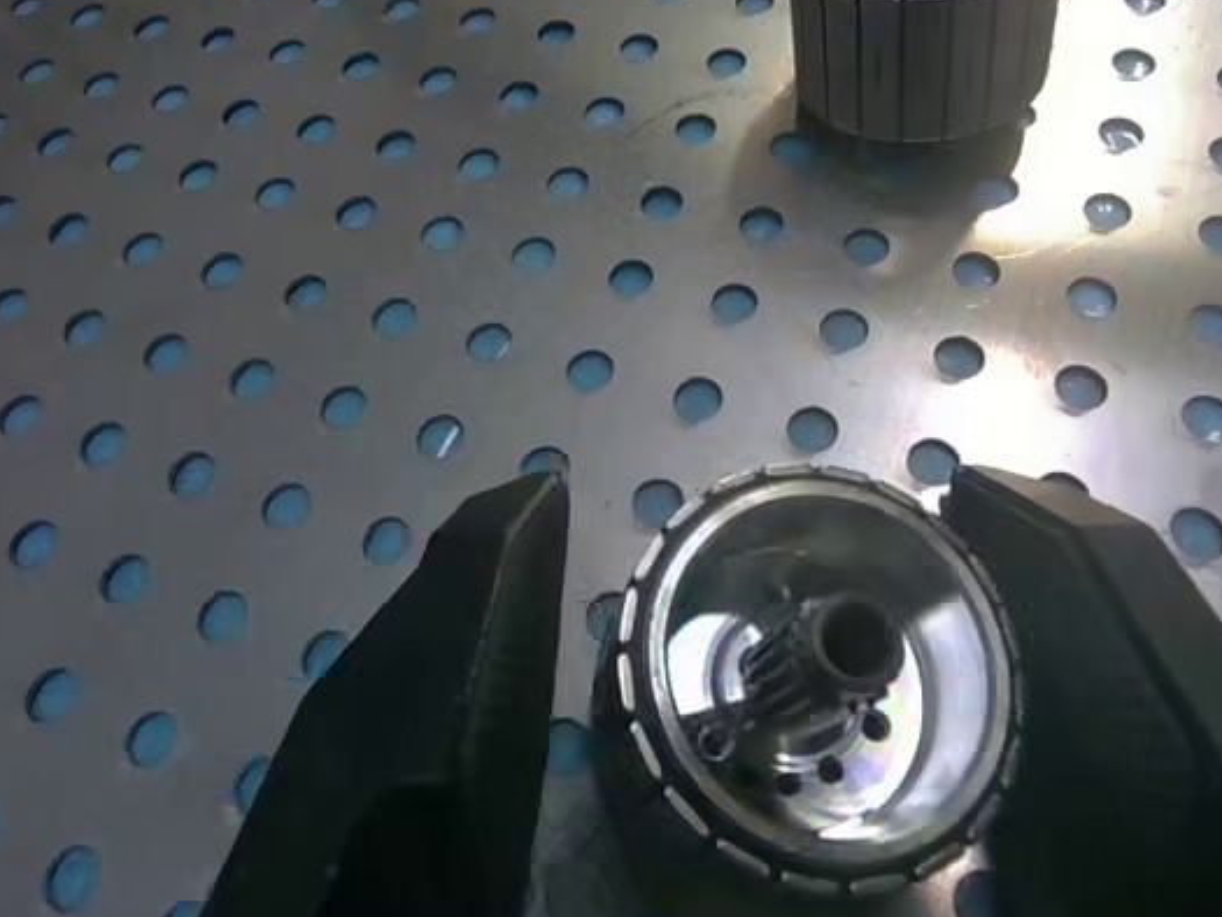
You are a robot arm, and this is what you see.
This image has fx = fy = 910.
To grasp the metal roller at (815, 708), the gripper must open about 4.0 centimeters.
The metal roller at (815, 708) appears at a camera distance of 8.5 centimeters.
